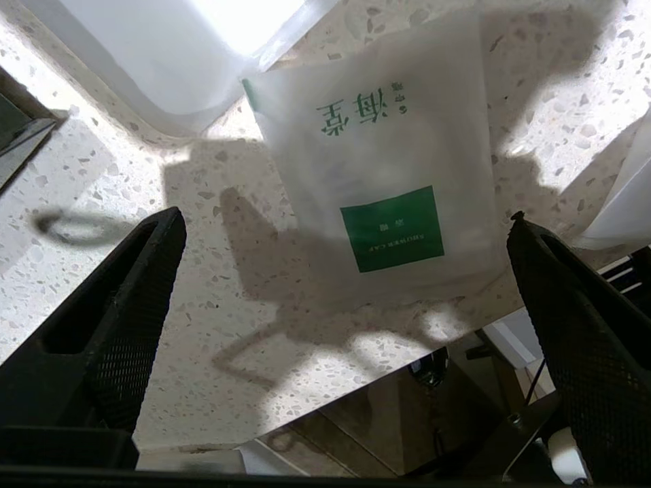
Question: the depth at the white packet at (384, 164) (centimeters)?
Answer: 13.2 centimeters.

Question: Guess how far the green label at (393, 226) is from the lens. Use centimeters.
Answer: 14.3 centimeters.

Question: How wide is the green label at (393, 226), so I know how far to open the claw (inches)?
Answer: 1.2 inches.

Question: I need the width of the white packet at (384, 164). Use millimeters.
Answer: 64 millimeters.

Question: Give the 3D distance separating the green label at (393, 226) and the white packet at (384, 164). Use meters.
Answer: 0.022 meters.

